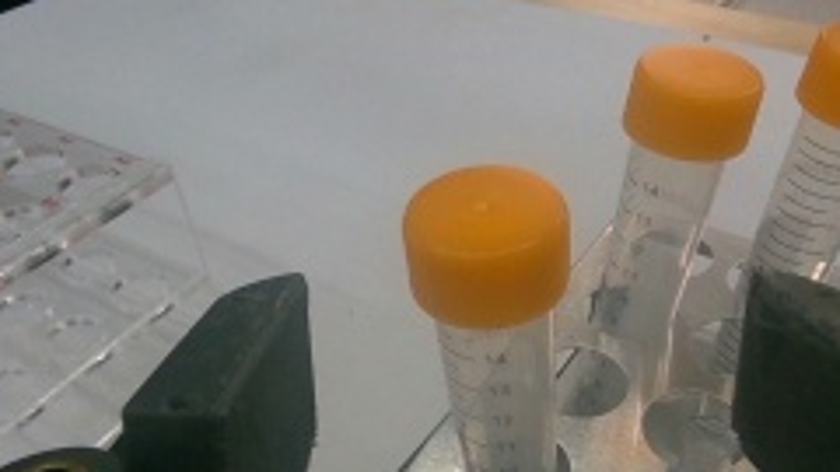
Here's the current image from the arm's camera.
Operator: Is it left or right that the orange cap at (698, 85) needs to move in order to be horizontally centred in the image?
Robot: Left.
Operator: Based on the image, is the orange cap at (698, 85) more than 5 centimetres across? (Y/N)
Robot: N.
